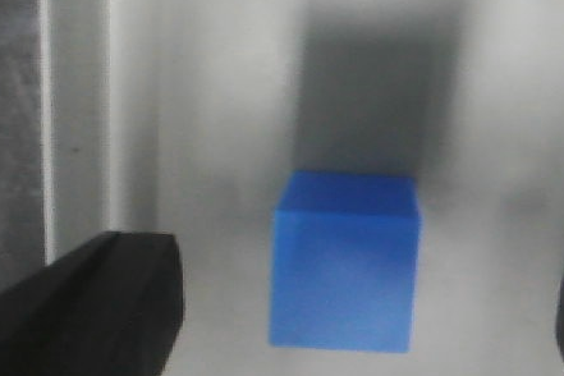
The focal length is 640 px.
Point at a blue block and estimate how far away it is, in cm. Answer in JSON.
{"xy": [347, 228], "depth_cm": 15.3}
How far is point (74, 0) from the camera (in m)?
0.164
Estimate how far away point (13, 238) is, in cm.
19.0
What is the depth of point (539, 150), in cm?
18.2
